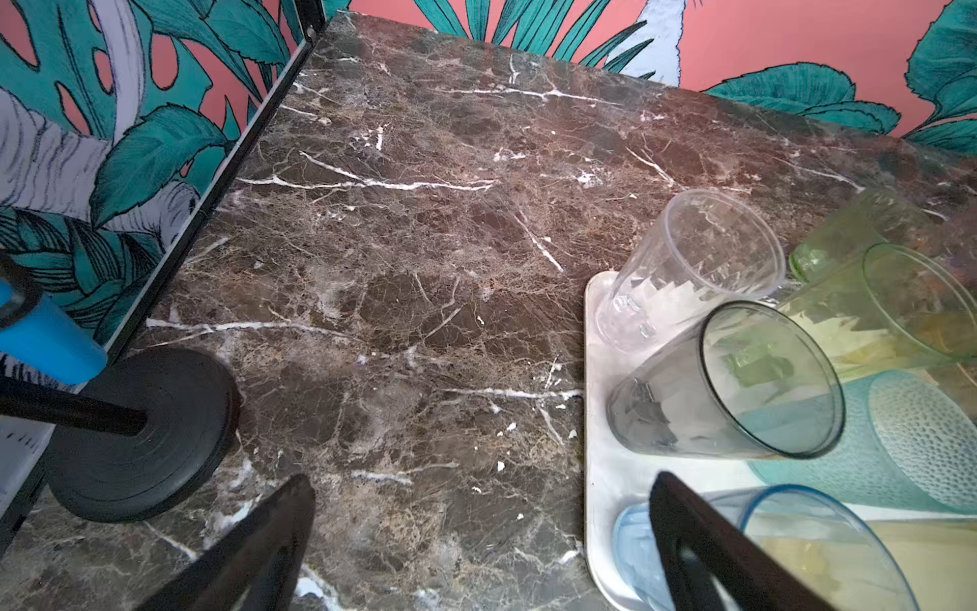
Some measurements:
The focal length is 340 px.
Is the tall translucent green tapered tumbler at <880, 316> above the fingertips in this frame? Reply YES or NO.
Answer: YES.
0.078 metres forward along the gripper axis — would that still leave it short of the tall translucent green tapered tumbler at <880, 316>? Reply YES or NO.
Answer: YES
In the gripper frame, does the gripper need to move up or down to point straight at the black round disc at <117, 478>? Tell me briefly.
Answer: Move down.
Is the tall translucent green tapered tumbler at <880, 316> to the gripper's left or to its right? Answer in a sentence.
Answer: The tall translucent green tapered tumbler at <880, 316> is positioned to the gripper's right.
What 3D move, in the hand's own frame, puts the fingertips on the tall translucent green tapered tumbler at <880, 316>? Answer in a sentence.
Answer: Move the gripper 26.4 centimetres to the right, 2.5 centimetres down and 13.2 centimetres forward.
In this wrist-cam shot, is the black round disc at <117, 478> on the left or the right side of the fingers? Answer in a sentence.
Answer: To line up with the black round disc at <117, 478>, the gripper must shift left.
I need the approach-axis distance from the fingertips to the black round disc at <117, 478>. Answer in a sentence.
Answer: Measured along the approach axis, the fingertips are short of the black round disc at <117, 478> by 9.3 centimetres.
